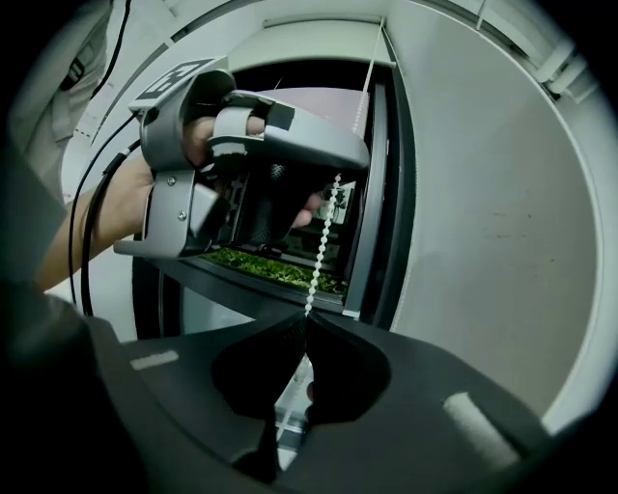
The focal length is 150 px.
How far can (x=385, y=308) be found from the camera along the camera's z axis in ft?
0.691

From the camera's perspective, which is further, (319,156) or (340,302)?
(340,302)

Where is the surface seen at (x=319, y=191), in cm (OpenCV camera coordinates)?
(0.8, -4.9, 13.1)

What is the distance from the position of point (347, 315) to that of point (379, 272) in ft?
0.345

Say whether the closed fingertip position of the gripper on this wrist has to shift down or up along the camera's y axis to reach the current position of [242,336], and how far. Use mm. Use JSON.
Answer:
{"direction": "up", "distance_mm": 19}

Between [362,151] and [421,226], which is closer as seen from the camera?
[362,151]

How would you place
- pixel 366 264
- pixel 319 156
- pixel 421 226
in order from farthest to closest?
1. pixel 366 264
2. pixel 421 226
3. pixel 319 156

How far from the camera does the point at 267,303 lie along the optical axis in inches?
11.52

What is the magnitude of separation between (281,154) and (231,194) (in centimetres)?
6.0

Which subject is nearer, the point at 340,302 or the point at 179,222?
the point at 179,222

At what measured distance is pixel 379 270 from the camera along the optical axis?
0.246 m

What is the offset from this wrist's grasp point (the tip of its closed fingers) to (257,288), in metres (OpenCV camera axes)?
(-0.104, 0.041, 0.183)

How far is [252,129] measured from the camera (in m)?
0.083

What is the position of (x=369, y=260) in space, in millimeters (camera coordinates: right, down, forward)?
(109, 31, 256)

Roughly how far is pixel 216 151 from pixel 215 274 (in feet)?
1.027

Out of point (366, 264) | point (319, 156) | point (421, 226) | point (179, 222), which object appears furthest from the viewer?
point (366, 264)

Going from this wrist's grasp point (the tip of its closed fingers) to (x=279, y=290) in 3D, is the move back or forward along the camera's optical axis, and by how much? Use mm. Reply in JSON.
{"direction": "forward", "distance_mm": 173}

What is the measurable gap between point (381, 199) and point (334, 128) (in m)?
0.203

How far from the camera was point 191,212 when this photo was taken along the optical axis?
81 mm

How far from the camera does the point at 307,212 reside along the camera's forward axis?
0.133 m

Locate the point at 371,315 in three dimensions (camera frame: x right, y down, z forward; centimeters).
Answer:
(10.7, 12.4, 22.9)

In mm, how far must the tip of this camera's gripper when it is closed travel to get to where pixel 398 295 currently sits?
185

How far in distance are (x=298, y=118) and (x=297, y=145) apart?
0.070ft

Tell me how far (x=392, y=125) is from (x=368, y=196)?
198mm

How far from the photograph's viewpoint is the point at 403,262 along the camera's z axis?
212 mm

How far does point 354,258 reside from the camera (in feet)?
0.869

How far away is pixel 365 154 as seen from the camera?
108 millimetres
